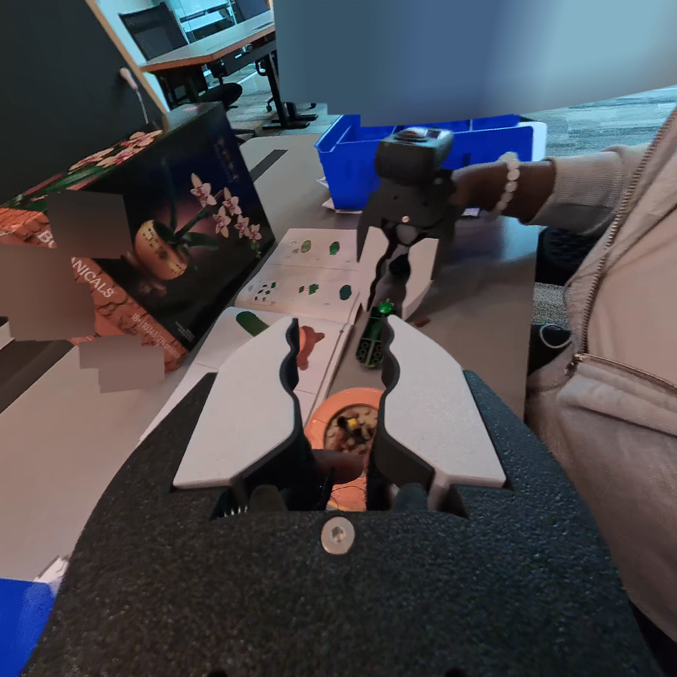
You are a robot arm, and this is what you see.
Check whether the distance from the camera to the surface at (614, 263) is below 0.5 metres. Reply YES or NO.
YES.

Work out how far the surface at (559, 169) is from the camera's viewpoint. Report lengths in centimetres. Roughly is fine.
Roughly 29 centimetres from the viewpoint.

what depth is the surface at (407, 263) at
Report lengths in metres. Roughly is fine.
About 0.37 metres from the camera.

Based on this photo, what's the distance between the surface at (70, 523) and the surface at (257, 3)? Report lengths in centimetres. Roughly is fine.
It comes to 431 centimetres.

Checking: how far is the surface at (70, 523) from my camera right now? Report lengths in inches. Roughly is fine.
Depth: 10 inches.

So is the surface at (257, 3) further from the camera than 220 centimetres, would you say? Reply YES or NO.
YES.

